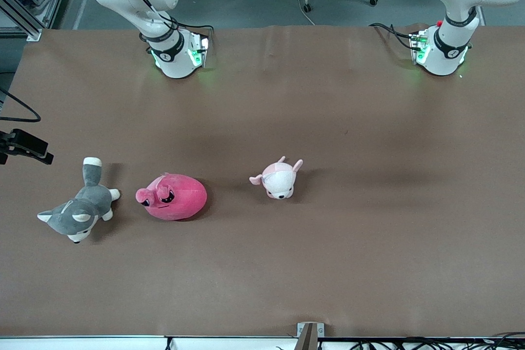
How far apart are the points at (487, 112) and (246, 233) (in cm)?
99.4
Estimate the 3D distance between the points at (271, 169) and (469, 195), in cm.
68.3
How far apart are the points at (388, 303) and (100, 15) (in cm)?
288.6
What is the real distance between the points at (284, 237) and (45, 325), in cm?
76.4
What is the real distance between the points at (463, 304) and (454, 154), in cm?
50.1
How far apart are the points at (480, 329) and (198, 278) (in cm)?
87.2
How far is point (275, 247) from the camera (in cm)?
104.9
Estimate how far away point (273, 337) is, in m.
0.963
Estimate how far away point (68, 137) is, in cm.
120.6
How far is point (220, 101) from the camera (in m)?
1.250
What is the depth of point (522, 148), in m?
1.161
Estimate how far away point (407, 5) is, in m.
2.478
